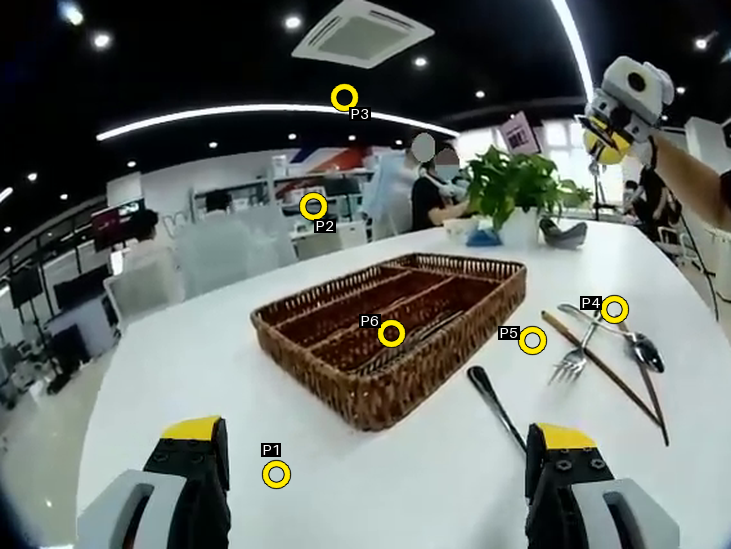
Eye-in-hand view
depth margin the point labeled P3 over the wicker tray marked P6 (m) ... 3.19
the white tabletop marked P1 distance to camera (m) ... 0.15
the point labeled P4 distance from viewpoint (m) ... 0.27
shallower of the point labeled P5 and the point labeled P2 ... point labeled P5
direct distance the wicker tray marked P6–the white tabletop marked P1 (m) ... 0.19
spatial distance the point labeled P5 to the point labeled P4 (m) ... 0.18
